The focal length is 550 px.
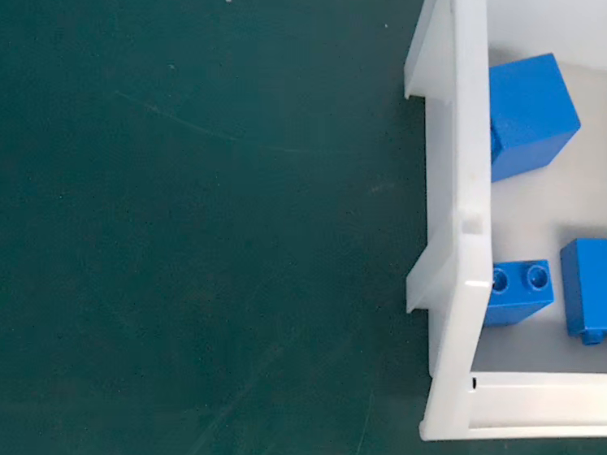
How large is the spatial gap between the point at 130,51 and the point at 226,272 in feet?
0.290

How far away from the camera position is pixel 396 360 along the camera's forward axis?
217 millimetres

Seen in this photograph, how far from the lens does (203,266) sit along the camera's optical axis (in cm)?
22.8

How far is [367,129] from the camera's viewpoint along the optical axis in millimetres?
249

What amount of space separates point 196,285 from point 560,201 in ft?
0.523

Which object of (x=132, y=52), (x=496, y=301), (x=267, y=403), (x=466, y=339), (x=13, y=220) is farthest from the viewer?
(x=132, y=52)

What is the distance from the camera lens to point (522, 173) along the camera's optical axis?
24.2cm

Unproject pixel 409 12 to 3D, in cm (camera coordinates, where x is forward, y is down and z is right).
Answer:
(26.7, -8.9, 5.1)

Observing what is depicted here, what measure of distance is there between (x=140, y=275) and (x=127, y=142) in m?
0.049

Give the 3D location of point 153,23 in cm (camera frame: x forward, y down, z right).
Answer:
(25.9, -7.0, -5.3)

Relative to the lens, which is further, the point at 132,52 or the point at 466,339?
the point at 132,52

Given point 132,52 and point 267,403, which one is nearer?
point 267,403

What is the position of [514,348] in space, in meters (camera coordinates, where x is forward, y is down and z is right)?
(0.216, 0.047, 0.089)

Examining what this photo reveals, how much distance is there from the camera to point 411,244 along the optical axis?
233 millimetres

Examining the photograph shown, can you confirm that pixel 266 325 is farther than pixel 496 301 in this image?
Yes

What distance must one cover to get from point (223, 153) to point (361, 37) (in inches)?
3.07

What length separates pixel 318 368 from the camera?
21.6 cm

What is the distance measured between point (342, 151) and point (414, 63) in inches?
1.77

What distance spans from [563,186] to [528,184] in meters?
0.018

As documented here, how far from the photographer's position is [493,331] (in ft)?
0.717

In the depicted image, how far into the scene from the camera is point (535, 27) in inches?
9.68

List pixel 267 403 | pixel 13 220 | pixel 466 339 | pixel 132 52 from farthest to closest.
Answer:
pixel 132 52 → pixel 13 220 → pixel 267 403 → pixel 466 339

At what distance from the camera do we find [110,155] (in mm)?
242
